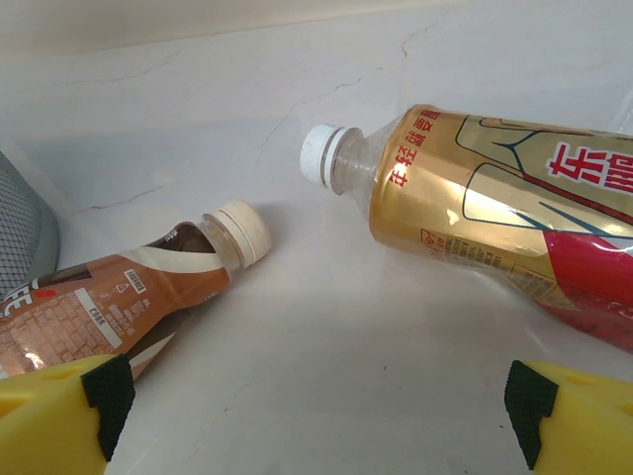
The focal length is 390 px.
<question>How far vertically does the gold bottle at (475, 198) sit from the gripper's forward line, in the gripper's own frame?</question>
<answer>0.025 meters up</answer>
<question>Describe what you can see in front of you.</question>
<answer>Two plastic bottles with white or cream caps lie on their sides on a pale, marble-like surface. The one on the left has a brown label, and the one on the right has a gold and red label with Chinese characters. Part of a grey mesh object shows at the left edge, and my yellow gripper fingers with dark pads are at the bottom corners.</answer>
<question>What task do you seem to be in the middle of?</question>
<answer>Probably picking up bottles</answer>
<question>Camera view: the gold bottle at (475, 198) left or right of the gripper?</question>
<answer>right</answer>
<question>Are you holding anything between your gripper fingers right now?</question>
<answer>No, there is nothing between my gripper fingers.</answer>
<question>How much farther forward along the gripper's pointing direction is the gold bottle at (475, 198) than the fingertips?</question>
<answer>about 0.055 meters</answer>
